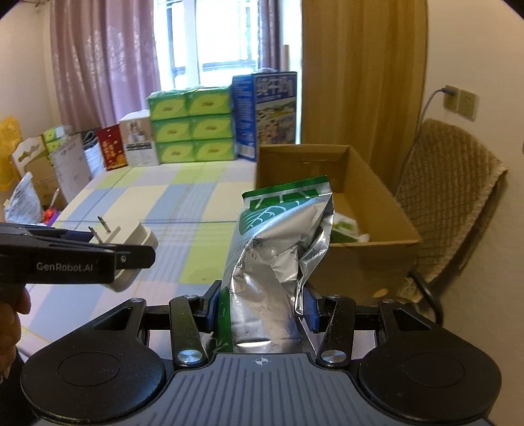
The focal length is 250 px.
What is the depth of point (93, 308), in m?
0.341
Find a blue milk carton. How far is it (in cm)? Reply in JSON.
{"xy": [264, 98], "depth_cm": 65.8}
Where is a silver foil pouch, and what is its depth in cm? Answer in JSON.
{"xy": [281, 235], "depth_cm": 13.3}
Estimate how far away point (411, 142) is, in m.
0.846
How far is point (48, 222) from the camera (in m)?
0.915
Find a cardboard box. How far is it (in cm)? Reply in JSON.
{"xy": [361, 271], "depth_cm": 28.9}
